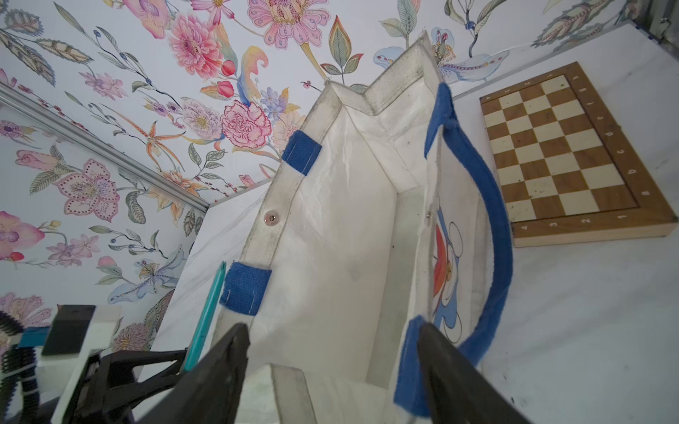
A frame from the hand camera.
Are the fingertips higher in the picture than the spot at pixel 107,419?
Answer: Yes.
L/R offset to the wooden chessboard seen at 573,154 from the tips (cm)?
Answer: For the wooden chessboard seen at 573,154: 28.5 centimetres right.
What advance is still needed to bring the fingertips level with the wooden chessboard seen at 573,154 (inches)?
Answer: 8.5 inches in the pointing direction.
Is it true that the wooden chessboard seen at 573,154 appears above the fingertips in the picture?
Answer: Yes.
